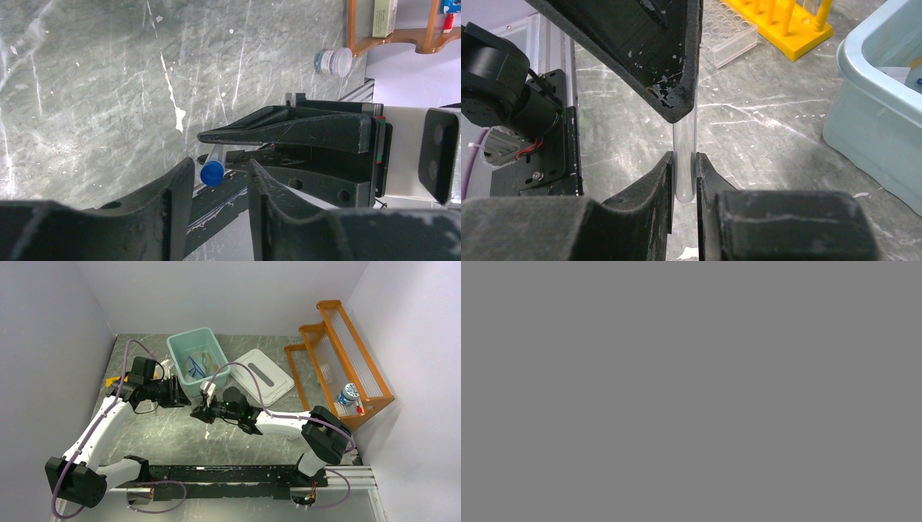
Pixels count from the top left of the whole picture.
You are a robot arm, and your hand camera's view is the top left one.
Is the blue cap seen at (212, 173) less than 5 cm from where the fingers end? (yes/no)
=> yes
